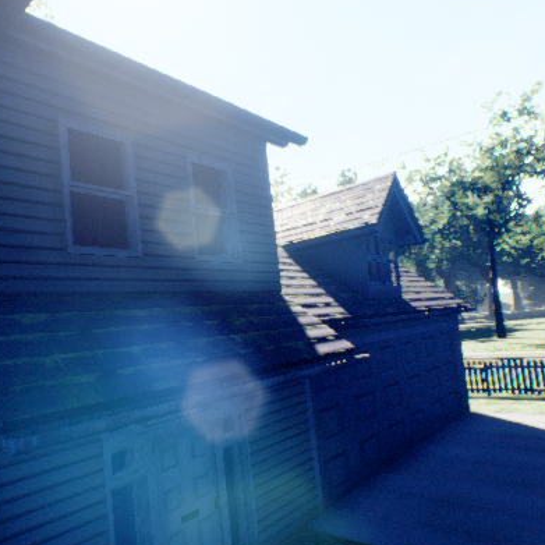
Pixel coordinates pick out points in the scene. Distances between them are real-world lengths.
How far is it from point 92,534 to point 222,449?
216cm

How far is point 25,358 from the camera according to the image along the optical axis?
137 inches

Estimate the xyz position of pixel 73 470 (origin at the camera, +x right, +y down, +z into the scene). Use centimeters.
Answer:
(-213, 212, 440)

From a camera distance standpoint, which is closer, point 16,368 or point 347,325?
point 16,368

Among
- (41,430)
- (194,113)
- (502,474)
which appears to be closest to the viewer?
(41,430)

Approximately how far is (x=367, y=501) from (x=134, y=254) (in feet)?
21.2

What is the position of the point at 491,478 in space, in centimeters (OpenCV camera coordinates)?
(424, 411, 942)

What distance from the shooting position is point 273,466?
23.4ft

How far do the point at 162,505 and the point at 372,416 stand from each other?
6.09 meters

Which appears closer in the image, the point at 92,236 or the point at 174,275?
the point at 92,236

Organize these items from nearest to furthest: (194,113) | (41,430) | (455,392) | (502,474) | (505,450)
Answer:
(41,430) < (194,113) < (502,474) < (505,450) < (455,392)

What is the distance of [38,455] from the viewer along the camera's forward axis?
413cm

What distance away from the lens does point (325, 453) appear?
8472 millimetres

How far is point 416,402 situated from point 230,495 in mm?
7148

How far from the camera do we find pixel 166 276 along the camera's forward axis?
5908 millimetres

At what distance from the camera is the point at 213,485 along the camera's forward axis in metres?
6.04

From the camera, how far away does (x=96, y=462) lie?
4.63m

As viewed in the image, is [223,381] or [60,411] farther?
[223,381]

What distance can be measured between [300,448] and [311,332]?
229 cm

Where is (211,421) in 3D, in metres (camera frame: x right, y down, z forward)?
(-0.89, 2.12, 6.17)

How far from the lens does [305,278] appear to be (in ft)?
34.6

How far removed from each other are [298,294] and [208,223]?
2.77 m

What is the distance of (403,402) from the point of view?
11671 mm
